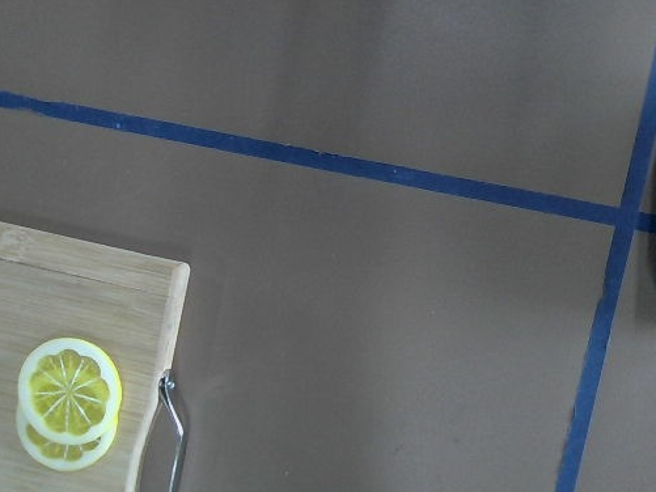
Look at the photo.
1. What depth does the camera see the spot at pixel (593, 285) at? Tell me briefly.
Around 328 mm.
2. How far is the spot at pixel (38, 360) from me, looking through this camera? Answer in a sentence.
It's roughly 338 mm from the lens.
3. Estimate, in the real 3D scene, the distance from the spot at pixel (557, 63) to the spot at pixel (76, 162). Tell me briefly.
Approximately 278 mm.
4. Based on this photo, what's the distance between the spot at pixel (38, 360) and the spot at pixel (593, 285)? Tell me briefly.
Just about 308 mm.
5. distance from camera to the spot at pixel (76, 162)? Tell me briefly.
357 mm.
